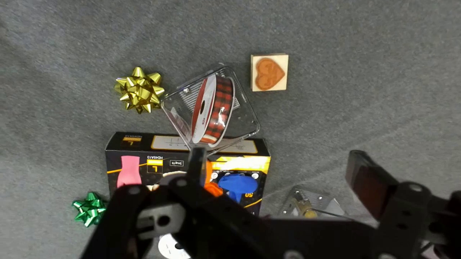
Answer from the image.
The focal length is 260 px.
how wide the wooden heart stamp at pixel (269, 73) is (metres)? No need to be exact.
About 0.04 m.

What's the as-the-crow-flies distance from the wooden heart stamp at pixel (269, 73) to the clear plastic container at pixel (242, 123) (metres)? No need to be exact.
0.09 m

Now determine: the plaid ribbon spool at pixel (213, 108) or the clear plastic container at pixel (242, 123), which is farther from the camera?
My answer is the clear plastic container.

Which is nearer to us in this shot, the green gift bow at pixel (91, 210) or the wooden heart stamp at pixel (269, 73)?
That's the wooden heart stamp.

